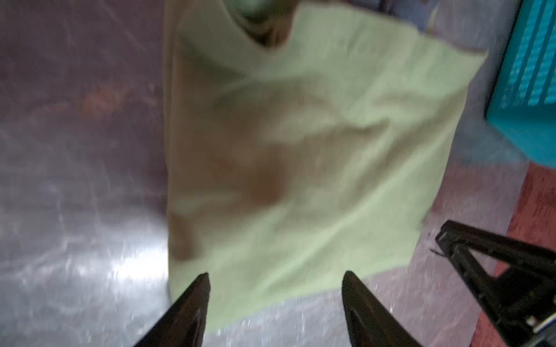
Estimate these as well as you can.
Q: To get the tool pointing straight at the green cloth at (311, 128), which way do I go and by how much?
A: 24 millimetres to the right and 55 millimetres up
Q: Along the approach direction, how far must the gripper still advance to reach the green cloth?
A: 63 millimetres
